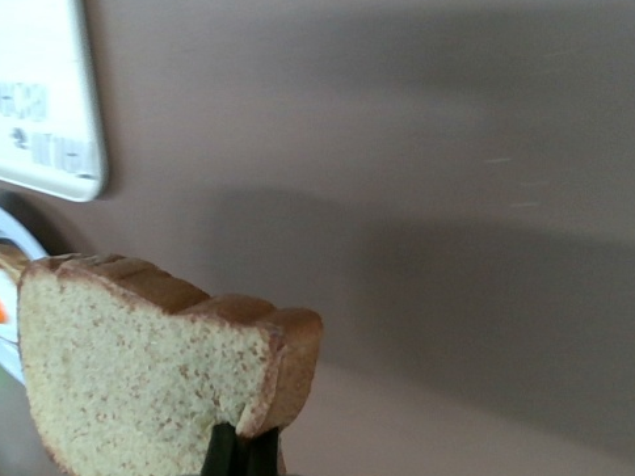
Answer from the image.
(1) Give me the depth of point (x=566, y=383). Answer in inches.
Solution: 10.6
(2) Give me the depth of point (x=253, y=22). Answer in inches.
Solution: 10.9
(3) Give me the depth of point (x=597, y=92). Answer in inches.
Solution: 8.6
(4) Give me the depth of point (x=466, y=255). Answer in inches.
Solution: 10.6
